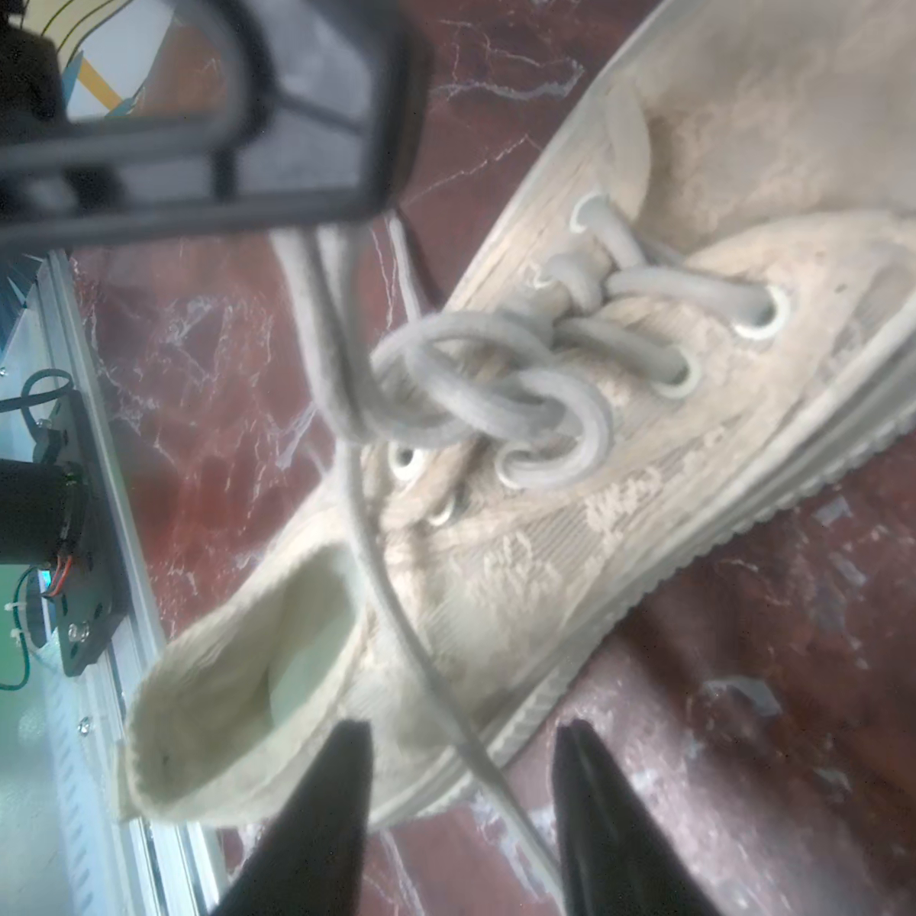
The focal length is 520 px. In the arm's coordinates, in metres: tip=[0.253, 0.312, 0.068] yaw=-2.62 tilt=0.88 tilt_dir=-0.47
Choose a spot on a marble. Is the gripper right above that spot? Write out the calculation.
Marble: pixel (895, 714)
Going straight down, the gripper lands at: (507, 724)
Error right in the picture ≈ 0.069 m
Error up in the picture ≈ 0.003 m
Picture right, in the arm's axes = (cos(yaw), sin(yaw)) = (cos(-2.62), sin(-2.62)) = (-0.867, -0.498)
Picture up, in the arm's axes = (-sin(yaw), cos(yaw)) = (0.498, -0.867)
Move = error right × picture right + error up × picture up = 0.069 × (-0.867, -0.498) + 0.003 × (0.498, -0.867) = (-0.058, -0.037) m
Goal = tip + move = (0.253, 0.312) + (-0.058, -0.037) = (0.195, 0.275) m
Distance to move = √((-0.058)² + (-0.037)²) = 0.069 m
Lined up (within 0.02 m)? 0.069 ≥ 0.02, so no
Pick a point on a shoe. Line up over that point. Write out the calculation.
Shoe: pixel (819, 192)
Going straight down, the gripper lands at: (507, 724)
Error right in the picture ≈ 0.067 m
Error up in the picture ≈ 0.090 m
Picture right, in the arm's axes = (cos(yaw), sin(yaw)) = (cos(-2.62), sin(-2.62)) = (-0.867, -0.498)
Picture up, in the arm's axes = (-sin(yaw), cos(yaw)) = (0.498, -0.867)
Move = error right × picture right + error up × picture up = 0.067 × (-0.867, -0.498) + 0.090 × (0.498, -0.867) = (-0.013, -0.111) m
Goal = tip + move = (0.253, 0.312) + (-0.013, -0.111) = (0.240, 0.201) m
Distance to move = √((-0.013)² + (-0.111)²) = 0.112 m
Lined up already (within 0.02 m)? 0.112 ≥ 0.02, so no
